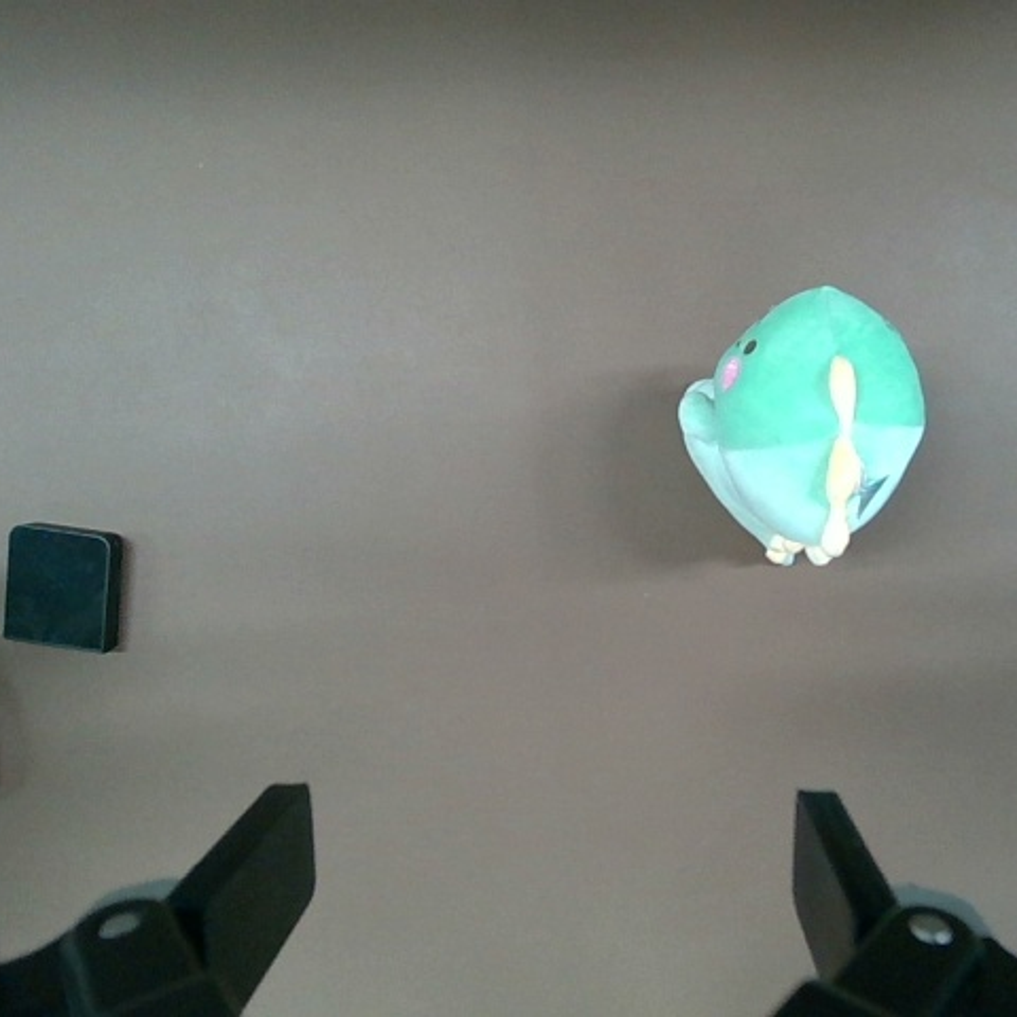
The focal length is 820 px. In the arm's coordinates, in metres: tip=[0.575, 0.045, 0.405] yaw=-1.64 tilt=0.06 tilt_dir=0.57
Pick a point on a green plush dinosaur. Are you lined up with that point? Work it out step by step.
Green plush dinosaur: pixel (806, 424)
Where the gripper would land: (615, 557)
Gap right in the picture ~ 0.095 m
Gap up in the picture ~ 0.084 m
Picture right, in the arm's axes = (cos(yaw), sin(yaw)) = (cos(-1.64), sin(-1.64)) = (-0.069, -0.998)
Picture up, in the arm's axes = (-sin(yaw), cos(yaw)) = (0.998, -0.069)
Move = gap right * picture right + gap up * picture up = 0.095 * (-0.069, -0.998) + 0.084 * (0.998, -0.069) = (0.077, -0.101) m
New position = tip + move = (0.575, 0.045) + (0.077, -0.101) = (0.652, -0.056) m
Distance to move = sqrt(0.077**2 + (-0.101)**2) = 0.127 m
Lined up (within 0.02 m)? 0.127 >= 0.02, so no
